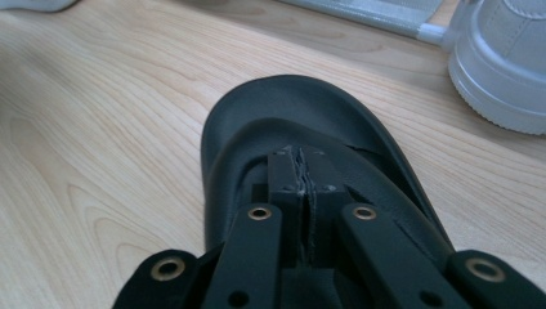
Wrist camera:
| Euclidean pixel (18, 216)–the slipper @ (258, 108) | 8.0 inches. |
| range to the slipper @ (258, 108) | 7.2 inches. |
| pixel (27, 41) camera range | 13.4 inches. |
